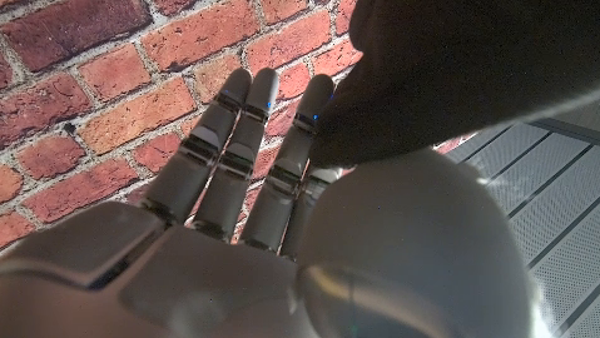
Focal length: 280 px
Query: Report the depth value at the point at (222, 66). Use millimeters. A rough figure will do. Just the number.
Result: 485
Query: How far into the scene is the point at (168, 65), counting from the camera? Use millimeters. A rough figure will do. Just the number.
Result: 446
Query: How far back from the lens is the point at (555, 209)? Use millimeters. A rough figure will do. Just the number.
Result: 1576
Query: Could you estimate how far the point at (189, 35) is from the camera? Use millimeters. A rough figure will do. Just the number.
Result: 444
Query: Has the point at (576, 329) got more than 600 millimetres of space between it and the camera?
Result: yes
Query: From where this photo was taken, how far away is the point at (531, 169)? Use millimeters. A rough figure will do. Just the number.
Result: 1791
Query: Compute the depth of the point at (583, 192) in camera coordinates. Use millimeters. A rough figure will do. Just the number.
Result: 1613
